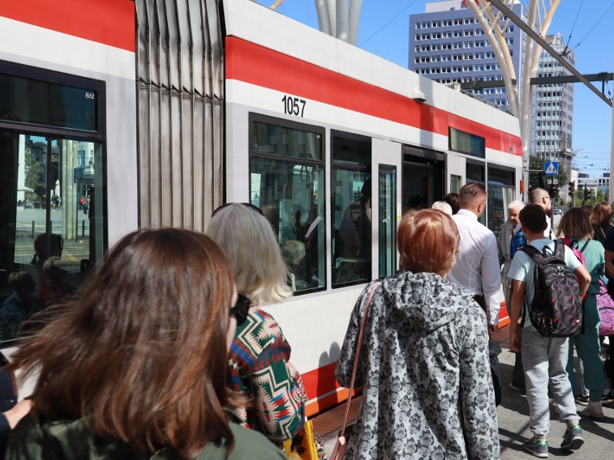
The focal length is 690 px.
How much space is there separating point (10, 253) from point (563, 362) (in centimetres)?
360

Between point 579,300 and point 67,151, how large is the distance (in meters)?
3.39

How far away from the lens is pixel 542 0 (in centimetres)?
2547

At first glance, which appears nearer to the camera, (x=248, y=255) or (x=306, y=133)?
(x=248, y=255)

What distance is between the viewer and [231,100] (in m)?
4.50

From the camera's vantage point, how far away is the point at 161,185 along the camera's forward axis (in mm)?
4062

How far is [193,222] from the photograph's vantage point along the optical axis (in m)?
4.29

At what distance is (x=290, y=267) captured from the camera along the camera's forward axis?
5.05m

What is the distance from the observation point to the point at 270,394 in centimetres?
209

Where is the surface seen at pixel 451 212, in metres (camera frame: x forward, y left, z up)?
(6.25, -1.31, 0.16)

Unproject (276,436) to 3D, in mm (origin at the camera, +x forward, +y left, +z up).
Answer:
(2146, 93, -640)

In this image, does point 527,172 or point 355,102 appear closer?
point 355,102

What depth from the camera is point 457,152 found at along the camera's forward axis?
792 cm

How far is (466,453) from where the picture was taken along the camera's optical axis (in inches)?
112

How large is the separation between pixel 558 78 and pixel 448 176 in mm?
17439

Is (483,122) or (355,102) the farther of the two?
(483,122)

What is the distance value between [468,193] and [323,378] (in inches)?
70.6

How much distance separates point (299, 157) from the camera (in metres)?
5.09

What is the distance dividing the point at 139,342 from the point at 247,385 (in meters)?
0.96

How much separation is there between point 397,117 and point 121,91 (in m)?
3.29

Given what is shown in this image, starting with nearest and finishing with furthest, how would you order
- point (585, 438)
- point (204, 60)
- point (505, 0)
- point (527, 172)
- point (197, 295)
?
1. point (197, 295)
2. point (204, 60)
3. point (585, 438)
4. point (527, 172)
5. point (505, 0)

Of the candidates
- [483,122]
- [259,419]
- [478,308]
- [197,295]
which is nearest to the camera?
[197,295]

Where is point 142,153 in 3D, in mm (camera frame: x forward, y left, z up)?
(3947, 936, 436)
